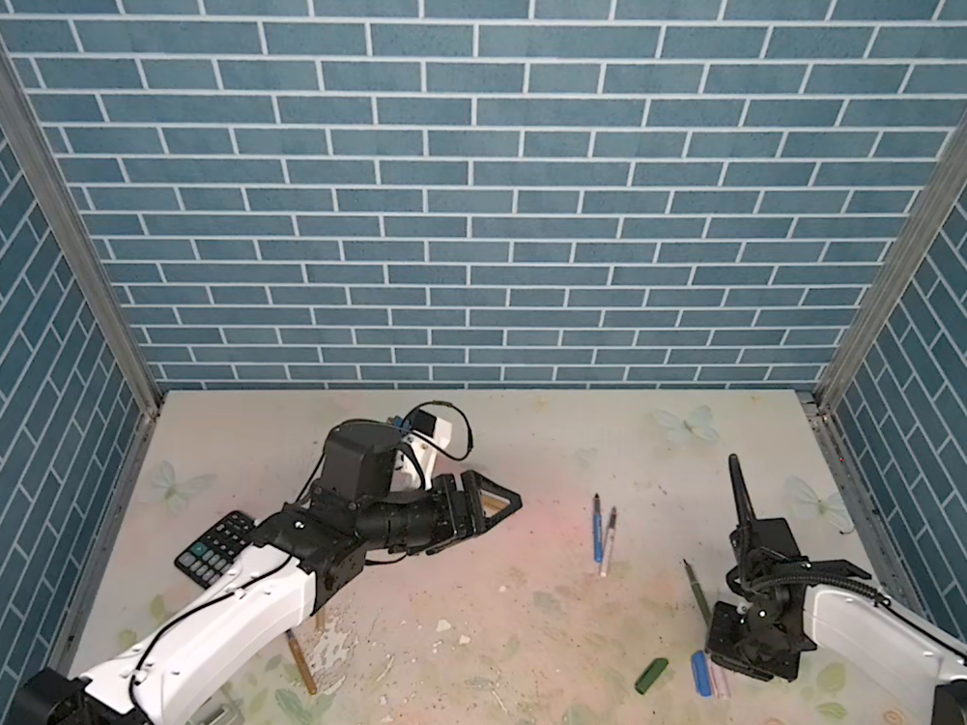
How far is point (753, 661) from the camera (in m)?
0.80
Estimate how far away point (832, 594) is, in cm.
62.2
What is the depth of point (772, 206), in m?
1.00
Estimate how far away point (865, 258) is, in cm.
106.4
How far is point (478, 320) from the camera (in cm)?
114.7
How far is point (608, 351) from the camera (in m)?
1.20
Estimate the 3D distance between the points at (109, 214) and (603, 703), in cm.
94.2
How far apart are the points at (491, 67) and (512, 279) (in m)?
0.31
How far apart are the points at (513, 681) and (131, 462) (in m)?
0.75
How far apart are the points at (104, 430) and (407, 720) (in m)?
0.67
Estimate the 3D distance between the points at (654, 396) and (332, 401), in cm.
56.8
